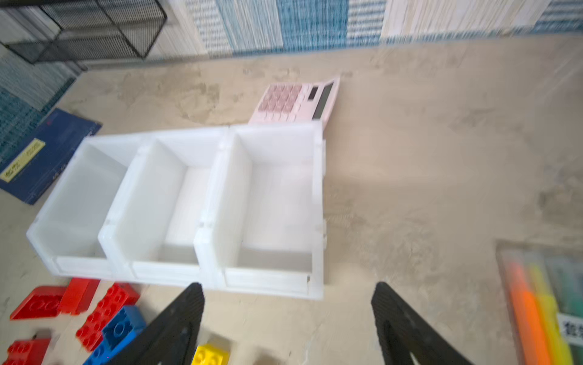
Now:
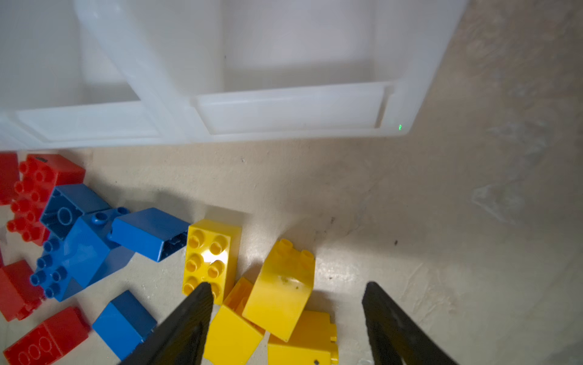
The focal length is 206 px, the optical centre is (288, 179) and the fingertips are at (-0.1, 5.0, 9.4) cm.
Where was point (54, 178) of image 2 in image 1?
[124, 300]
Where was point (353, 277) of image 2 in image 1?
out of view
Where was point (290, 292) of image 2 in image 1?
out of view
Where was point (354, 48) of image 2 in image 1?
[303, 245]
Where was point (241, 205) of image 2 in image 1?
[233, 334]
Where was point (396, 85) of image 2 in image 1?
[311, 276]
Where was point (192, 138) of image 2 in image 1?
[216, 287]
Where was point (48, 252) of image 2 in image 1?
[93, 358]
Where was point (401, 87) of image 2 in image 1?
[312, 277]
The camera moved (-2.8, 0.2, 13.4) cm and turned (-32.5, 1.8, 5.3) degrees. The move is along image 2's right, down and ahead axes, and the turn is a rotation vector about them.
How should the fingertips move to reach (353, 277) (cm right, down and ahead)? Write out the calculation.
In image 1: out of view, so can't triangulate
Depth ≈ 14.5 cm
Right of the camera ≈ 4.6 cm
Down from the camera ≈ 6.4 cm
From the fingertips = (right, down, depth) − fingertips = (4.6, 6.4, 14.5) − (-0.1, 5.0, 9.4) = (4.7, 1.4, 5.1) cm
Would closing now pinch that exact spot? no
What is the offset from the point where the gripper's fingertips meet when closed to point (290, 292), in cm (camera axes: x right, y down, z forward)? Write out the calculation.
In image 1: out of view, so can't triangulate
Depth ≈ 12.3 cm
Right of the camera ≈ 0.1 cm
Down from the camera ≈ 6.3 cm
From the fingertips = (right, down, depth) − fingertips = (0.1, 6.3, 12.3) − (-0.1, 5.0, 9.4) = (0.2, 1.3, 2.9) cm
Would closing now pinch that exact spot? no
